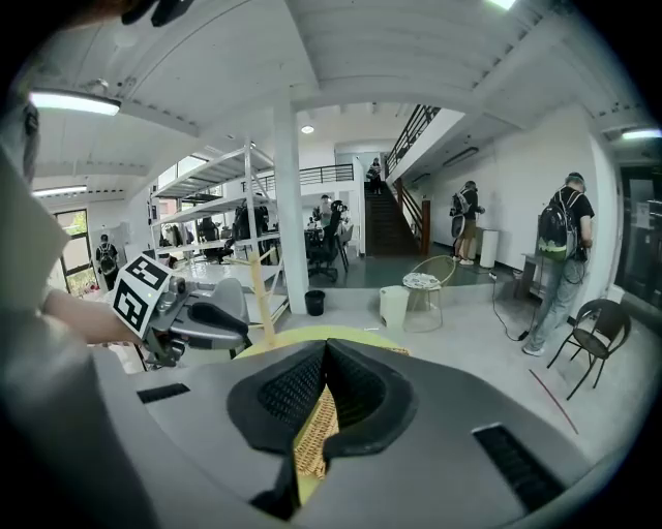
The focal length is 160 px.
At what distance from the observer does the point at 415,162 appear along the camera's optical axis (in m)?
3.262

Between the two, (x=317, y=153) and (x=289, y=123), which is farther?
(x=317, y=153)

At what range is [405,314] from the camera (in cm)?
178.7

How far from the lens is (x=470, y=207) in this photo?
237.0 centimetres

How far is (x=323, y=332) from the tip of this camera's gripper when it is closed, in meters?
0.523

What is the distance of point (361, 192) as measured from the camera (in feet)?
10.766

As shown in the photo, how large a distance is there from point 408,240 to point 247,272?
12.097 ft

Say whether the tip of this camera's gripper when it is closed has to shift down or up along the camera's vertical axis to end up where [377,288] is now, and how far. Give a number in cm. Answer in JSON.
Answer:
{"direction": "down", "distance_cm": 29.1}

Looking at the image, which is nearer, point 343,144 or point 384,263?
point 384,263

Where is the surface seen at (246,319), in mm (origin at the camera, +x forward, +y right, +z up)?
(892, -530, -370)

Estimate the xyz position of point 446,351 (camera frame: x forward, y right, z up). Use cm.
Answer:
(112.8, 106.9, -83.3)

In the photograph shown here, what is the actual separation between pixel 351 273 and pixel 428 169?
4343mm

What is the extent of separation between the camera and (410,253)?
351.5 centimetres

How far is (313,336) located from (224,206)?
1674 millimetres

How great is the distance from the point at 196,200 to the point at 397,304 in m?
7.408

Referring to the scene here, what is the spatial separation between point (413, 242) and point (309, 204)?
5146mm

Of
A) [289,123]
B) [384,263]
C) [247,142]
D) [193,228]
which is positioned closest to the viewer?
[247,142]

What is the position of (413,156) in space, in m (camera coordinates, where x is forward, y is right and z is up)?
(3.218, 2.079, 2.642)

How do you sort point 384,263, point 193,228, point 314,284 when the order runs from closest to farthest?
point 314,284 < point 384,263 < point 193,228

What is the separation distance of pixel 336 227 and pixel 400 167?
149.22 inches

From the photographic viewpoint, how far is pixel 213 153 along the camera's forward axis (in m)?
4.834

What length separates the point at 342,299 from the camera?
6.612 feet

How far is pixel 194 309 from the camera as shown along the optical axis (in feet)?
0.641

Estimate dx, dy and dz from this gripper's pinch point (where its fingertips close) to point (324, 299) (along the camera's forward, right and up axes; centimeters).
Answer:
(194.8, -7.3, -44.9)

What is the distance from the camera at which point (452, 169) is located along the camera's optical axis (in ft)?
10.505

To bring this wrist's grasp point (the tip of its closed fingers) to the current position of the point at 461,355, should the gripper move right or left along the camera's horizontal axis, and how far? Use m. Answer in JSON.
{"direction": "right", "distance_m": 1.190}

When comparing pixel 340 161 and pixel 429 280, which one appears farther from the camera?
pixel 340 161
